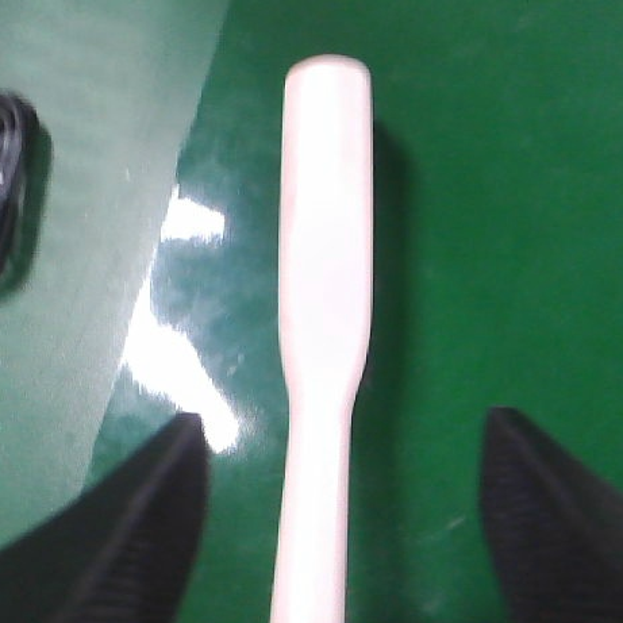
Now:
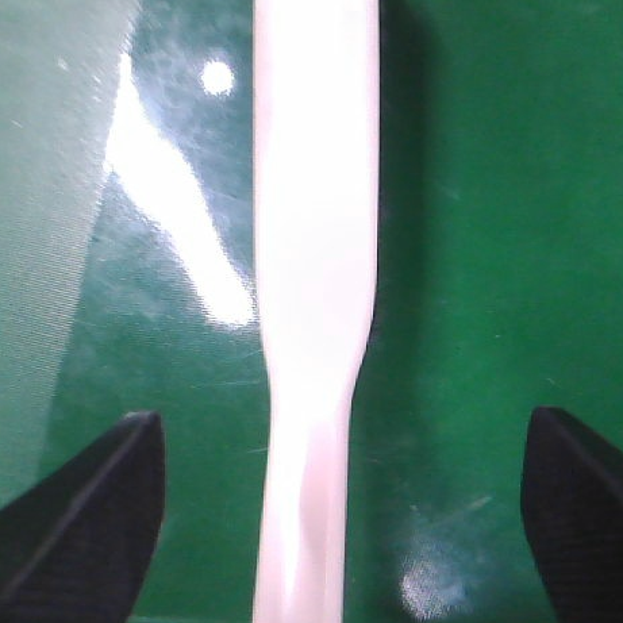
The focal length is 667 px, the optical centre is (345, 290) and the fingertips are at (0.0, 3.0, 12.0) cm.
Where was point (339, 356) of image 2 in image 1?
[342, 359]
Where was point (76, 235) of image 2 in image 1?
[125, 304]
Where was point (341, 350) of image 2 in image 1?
[344, 354]
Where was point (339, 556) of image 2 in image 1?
[343, 551]
